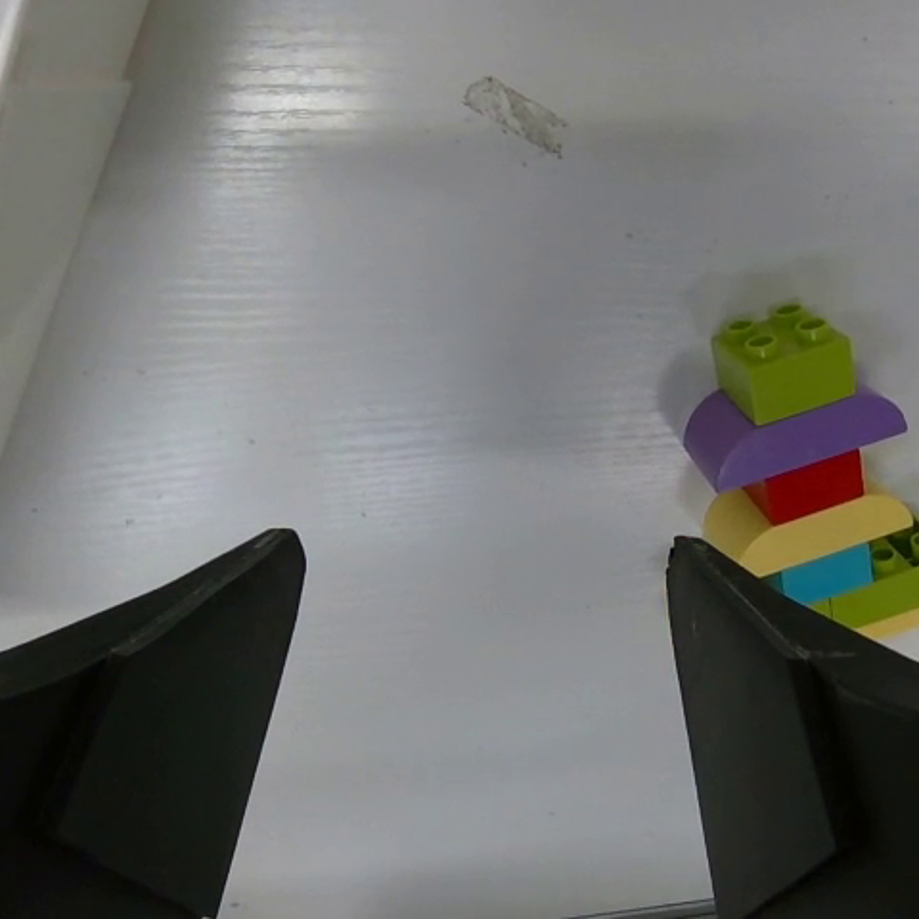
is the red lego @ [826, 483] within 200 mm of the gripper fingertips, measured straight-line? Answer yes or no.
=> Yes.
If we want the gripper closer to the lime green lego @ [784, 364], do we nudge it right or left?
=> Right.
